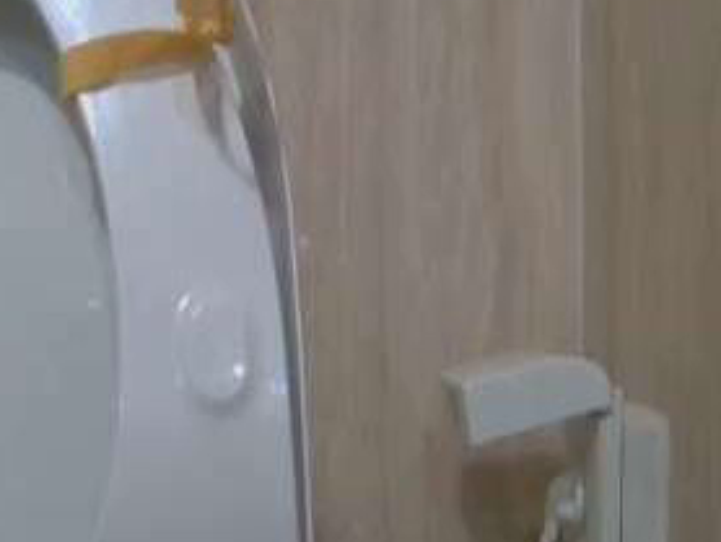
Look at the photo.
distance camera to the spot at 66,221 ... 0.46m.
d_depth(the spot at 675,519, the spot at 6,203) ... 0.14m.
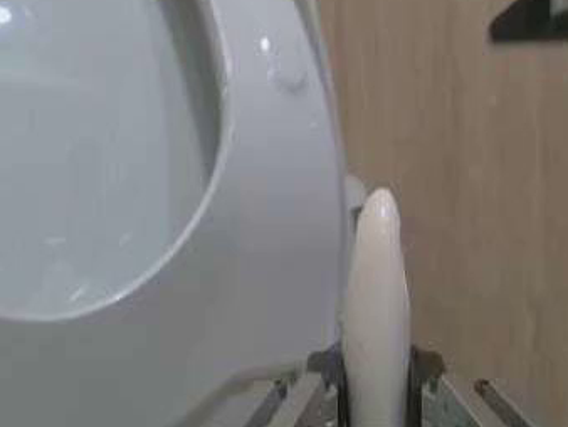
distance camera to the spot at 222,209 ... 0.33m.
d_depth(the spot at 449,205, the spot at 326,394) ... 0.48m.
